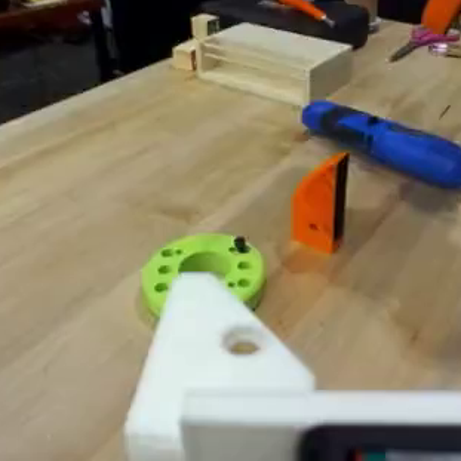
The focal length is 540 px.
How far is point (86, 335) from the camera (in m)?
0.365
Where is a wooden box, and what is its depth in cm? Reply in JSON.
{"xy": [270, 61], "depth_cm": 69.5}
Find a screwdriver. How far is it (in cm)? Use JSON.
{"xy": [392, 144], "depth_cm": 53.5}
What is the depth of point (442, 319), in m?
0.386
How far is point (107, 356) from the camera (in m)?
0.351
